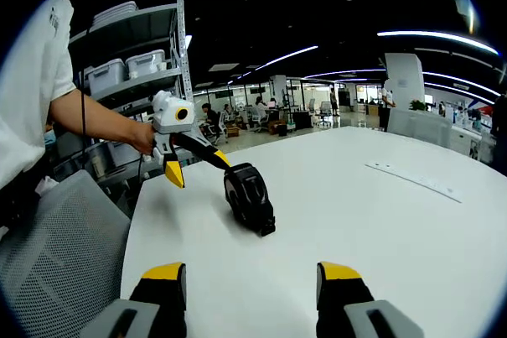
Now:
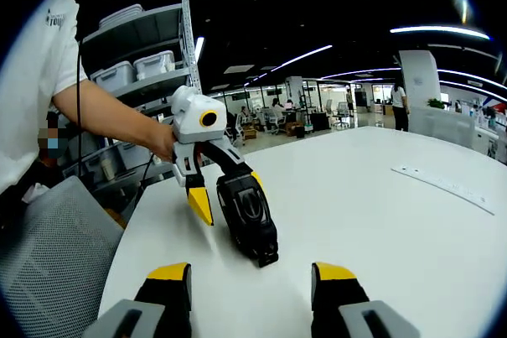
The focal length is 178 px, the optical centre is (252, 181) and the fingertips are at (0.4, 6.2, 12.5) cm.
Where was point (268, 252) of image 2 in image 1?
[268, 224]
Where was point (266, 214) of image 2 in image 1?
[265, 195]
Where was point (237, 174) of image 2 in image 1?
[242, 166]
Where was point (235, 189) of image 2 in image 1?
[243, 176]
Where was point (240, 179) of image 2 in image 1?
[247, 169]
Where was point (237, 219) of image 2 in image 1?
[244, 199]
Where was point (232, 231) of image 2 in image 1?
[237, 212]
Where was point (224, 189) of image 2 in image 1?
[232, 177]
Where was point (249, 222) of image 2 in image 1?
[254, 201]
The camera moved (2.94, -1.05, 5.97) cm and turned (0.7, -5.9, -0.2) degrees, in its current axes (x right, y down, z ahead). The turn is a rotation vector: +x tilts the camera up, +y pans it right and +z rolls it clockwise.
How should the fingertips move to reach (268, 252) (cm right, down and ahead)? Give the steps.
Match in image 1: (268, 224)
Lens distortion: too large to triangulate
Depth by eye ≈ 17.4 cm
Right of the camera ≈ 1.7 cm
Down from the camera ≈ 7.4 cm
Offset = (right, down, depth) - fingertips = (1.7, 7.4, 17.4) - (0.4, 6.2, 12.5) = (1.3, 1.2, 4.9) cm
Between the fingers? no
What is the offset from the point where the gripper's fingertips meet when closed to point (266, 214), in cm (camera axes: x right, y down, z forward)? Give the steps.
Match in image 1: (265, 195)
Lens distortion: small
Corrected for the turn = (265, 195) rotated by (-0.7, 5.9, 0.2) degrees = (284, 197)
Disparity in x = 284 - 266 = 18 px
Pixels from centre = 284 - 252 = 32 px
Depth = (focal length · move right - pixels from centre · move ahead) / disparity = (178 · 2.94 - 32 · 5.97) / 18 = (523.32 - 191.04) / 18 = 332.28 / 18 = 18.5 cm
Right of the camera = (x - centre x) · depth / focal length = (266 - 252) · 18.5 / 178 = 1.5 cm
Down from the camera = (y - centre y) · depth / focal length = (214 - 181) · 18.5 / 178 = 3.4 cm
Offset = (right, down, depth) - fingertips = (1.5, 3.4, 18.5) - (0.4, 6.2, 12.5) = (1.1, -2.8, 6.0) cm
Between the fingers? no
